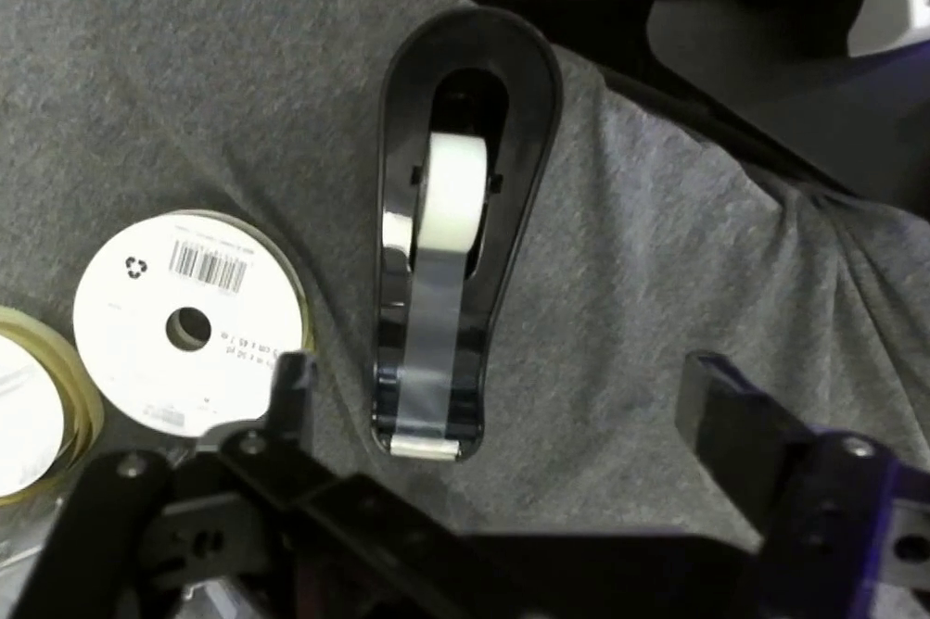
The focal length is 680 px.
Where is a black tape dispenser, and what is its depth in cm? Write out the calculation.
Location: (508, 220)
Opposite edges: (407, 457), (488, 10)
Size in pixels = sqrt((488 - 407)**2 + (457 - 10)**2) = 454 px
Actual size ~ 16.6 cm
Distance = focal length * actual size / size in pixels = 680 * 16.6 / 454 = 24.9 cm
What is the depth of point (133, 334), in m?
0.301
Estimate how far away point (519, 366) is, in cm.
32.6
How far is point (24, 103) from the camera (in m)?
0.298
